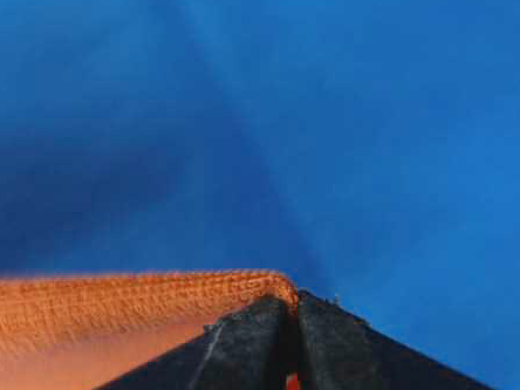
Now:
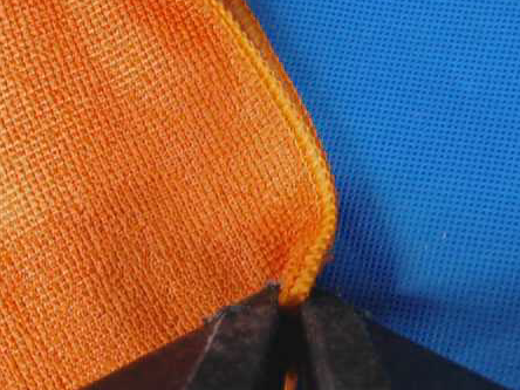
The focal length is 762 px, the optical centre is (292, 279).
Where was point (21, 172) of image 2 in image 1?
hidden
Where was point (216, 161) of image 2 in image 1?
hidden
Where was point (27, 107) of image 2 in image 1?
hidden
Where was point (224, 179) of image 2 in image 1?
hidden
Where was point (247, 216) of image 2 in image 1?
out of view
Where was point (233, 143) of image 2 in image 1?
hidden
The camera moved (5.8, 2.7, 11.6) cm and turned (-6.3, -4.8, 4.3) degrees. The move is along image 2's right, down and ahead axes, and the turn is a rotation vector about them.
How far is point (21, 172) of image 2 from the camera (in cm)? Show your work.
Match in image 1: hidden, so can't triangulate
Estimated depth ≈ 17.5 cm
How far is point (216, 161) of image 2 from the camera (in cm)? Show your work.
Match in image 1: hidden, so can't triangulate
Estimated depth ≈ 17.6 cm
